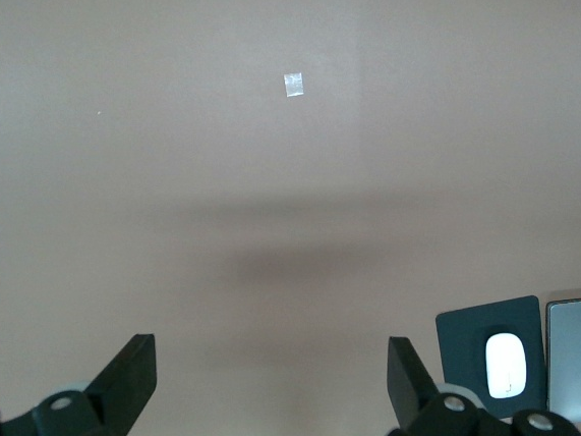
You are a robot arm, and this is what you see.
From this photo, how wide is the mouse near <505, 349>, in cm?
around 6.0 centimetres
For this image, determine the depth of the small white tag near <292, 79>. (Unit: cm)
around 54.7 centimetres
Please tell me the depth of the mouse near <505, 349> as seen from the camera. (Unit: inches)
around 24.0 inches
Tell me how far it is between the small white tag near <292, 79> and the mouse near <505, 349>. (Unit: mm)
around 522 millimetres
